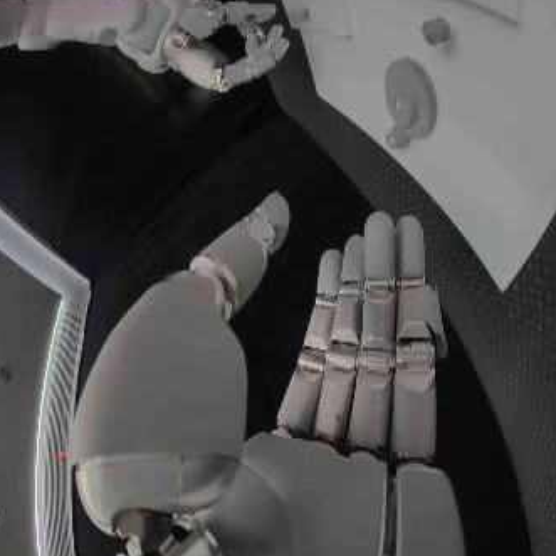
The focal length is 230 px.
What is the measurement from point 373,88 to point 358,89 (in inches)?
1.55

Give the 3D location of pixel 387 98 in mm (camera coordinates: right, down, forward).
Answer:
(107, -141, 184)

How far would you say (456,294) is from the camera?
0.235m

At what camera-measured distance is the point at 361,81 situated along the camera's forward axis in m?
0.235

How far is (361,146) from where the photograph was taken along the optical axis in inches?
13.36

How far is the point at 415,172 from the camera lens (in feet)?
0.730

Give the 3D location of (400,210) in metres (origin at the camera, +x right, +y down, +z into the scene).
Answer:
(0.183, -0.083, 0.308)

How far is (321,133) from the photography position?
486mm

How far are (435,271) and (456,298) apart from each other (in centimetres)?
4.2

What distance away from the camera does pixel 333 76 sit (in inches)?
11.55

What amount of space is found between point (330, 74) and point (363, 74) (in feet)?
0.317

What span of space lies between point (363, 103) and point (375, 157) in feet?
0.242

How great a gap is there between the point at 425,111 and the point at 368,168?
0.205 m

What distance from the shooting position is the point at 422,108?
6.03 inches

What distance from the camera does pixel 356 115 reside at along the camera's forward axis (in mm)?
295

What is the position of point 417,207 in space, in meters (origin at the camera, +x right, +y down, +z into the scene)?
(0.182, -0.077, 0.262)

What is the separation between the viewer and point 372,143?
0.999ft
